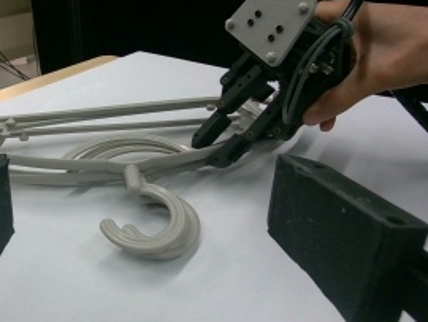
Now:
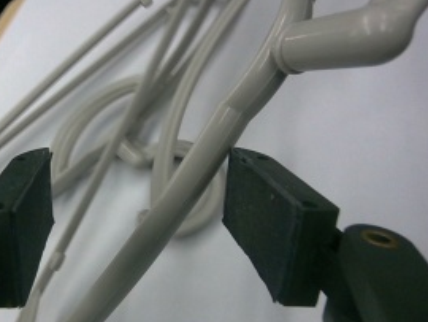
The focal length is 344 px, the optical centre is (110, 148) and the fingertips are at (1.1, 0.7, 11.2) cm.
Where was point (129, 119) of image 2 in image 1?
[148, 163]
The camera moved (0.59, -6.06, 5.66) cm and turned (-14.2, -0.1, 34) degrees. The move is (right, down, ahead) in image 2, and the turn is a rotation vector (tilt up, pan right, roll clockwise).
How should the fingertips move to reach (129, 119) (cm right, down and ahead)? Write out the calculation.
In image 1: (148, 163)
Lens distortion: small
Corrected for the turn = (148, 163) rotated by (14.2, 0.1, -34) degrees = (126, 57)
Disparity in y = 57 - 119 = -62 px
Pixels from centre = 57 - 148 = -91 px
Depth = (focal length * move down - pixels from centre * move ahead) / disparity = (344 * (-6.06) - (-91) * 5.66) / (-62) = (-2084.64 - (-515.06)) / (-62) = -1569.58 / (-62) = 25.3 cm
Right of the camera = (x - centre x) * depth / focal length = (129 - 110) * 25.3 / 344 = 1.4 cm
Down from the camera = (y - centre y) * depth / focal length = (119 - 148) * 25.3 / 344 = -2.1 cm
Offset = (right, down, depth) - fingertips = (1.4, -2.1, 25.3) - (1.1, 0.7, 11.2) = (0.3, -2.8, 14.1) cm
Between the fingers? no
